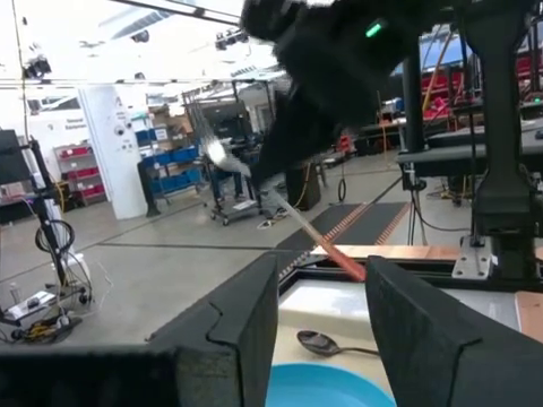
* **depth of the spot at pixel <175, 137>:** 581cm
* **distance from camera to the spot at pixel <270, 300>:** 9cm
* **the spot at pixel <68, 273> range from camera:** 357cm
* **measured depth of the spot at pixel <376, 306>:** 9cm
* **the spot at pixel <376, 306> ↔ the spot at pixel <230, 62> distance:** 608cm
